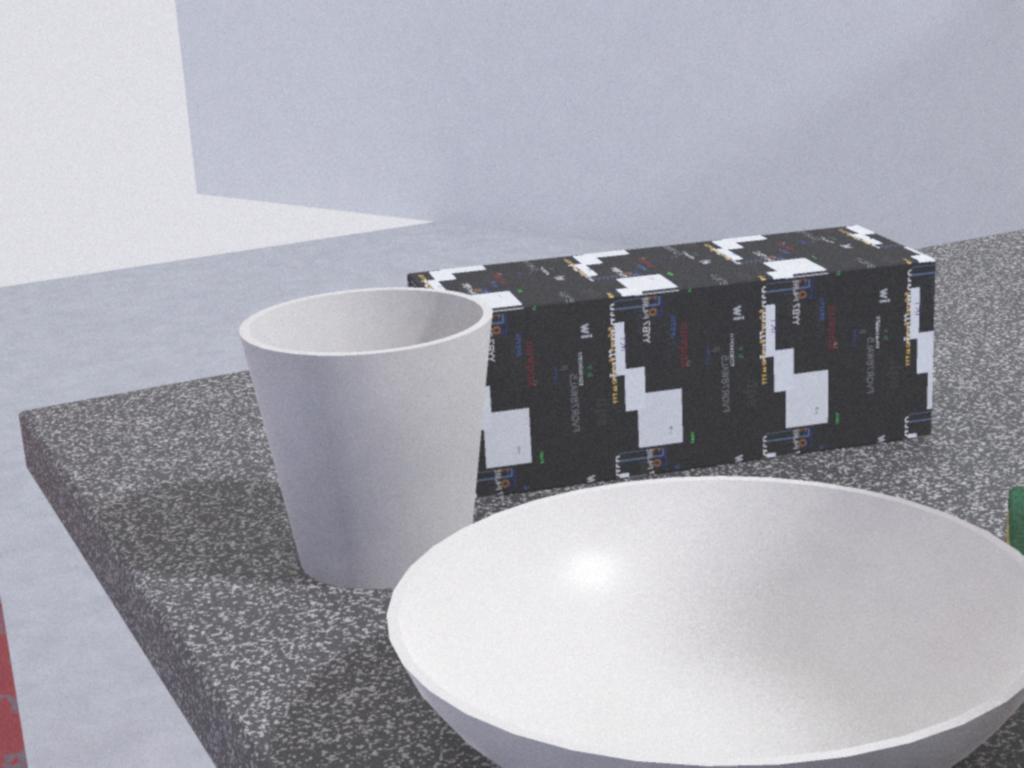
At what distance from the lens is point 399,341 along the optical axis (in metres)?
0.590

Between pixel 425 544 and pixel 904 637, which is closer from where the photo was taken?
pixel 904 637

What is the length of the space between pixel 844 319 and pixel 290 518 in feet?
0.754

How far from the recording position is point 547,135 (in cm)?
489.1

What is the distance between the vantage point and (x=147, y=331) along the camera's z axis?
4161 mm

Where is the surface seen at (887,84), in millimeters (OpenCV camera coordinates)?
(953, -760, 4163)

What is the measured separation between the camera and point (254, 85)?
221.66 inches

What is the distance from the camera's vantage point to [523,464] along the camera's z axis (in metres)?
0.622

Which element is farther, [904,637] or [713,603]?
[713,603]

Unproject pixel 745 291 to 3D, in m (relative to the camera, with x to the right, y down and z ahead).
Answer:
(0.089, -0.035, 0.623)

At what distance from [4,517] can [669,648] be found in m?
2.671

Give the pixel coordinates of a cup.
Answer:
(372, 423)

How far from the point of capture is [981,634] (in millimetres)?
439

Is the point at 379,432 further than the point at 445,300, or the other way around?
the point at 445,300

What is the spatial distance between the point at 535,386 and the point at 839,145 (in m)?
3.828

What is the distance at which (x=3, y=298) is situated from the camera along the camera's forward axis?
4585 millimetres

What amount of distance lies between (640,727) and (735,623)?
0.059 meters

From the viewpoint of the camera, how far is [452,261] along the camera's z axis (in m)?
4.725

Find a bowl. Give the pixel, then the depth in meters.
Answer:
(717,629), 0.488 meters
